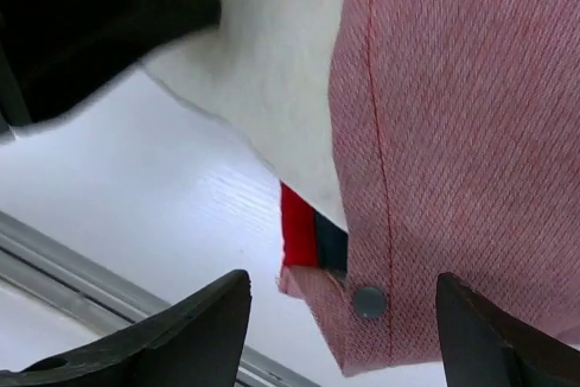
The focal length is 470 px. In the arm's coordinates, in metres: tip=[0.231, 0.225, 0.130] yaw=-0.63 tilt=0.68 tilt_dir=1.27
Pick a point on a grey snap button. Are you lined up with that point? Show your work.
Grey snap button: pixel (369, 300)
Spot straight below the gripper: (351, 261)
Offset right in the picture ≈ 0.007 m
Offset up in the picture ≈ -0.015 m
Picture right, in the arm's axes = (cos(yaw), sin(yaw)) = (cos(-0.63), sin(-0.63)) = (0.808, -0.589)
Picture up, in the arm's axes = (-sin(yaw), cos(yaw)) = (0.589, 0.808)
Move = offset right × picture right + offset up × picture up = 0.007 × (0.808, -0.589) + (-0.015) × (0.589, 0.808) = (-0.003, -0.016) m
Goal = tip + move = (0.231, 0.225) + (-0.003, -0.016) = (0.228, 0.209) m
Distance to move = √((-0.003)² + (-0.016)²) = 0.016 m
Lined up (within 0.02 m)? 0.016 < 0.02, so yes
